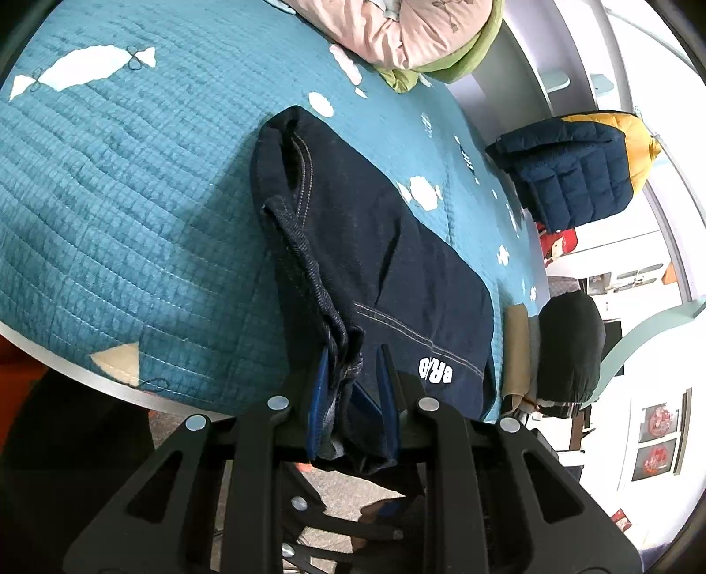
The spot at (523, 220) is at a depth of 129.0 cm.
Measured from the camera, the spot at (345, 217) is 20.4 cm away.
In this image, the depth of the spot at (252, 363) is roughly 17.2 cm.
